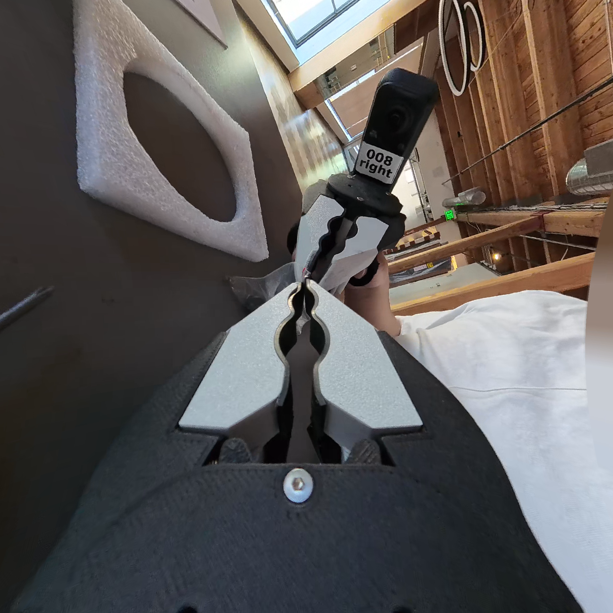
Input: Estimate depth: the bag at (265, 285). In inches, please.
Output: 8.0
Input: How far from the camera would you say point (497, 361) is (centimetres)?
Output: 23.5
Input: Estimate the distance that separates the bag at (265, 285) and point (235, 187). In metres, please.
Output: 0.083
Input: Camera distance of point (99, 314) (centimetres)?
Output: 9.8
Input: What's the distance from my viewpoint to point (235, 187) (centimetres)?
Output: 20.7
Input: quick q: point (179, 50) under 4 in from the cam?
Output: nope
